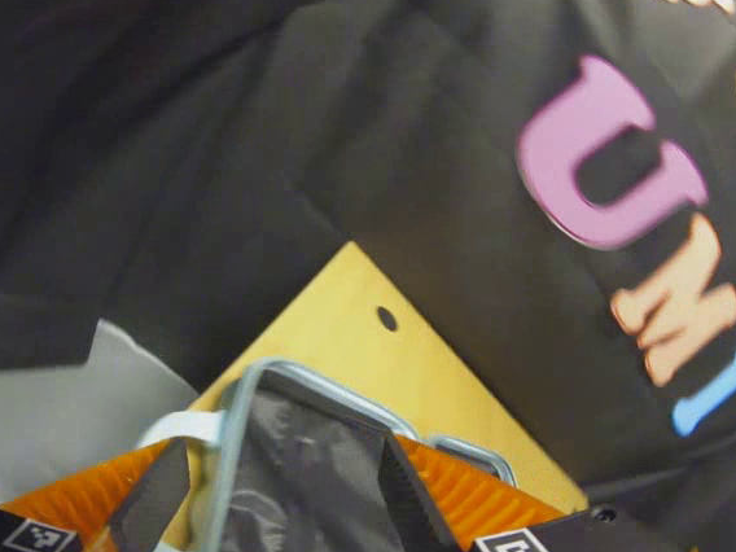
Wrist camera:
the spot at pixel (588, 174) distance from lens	23.3 in
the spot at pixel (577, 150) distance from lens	22.9 in
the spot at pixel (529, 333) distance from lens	28.8 in
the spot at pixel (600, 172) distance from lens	23.0 in
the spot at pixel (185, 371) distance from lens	37.1 in
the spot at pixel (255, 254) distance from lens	30.4 in
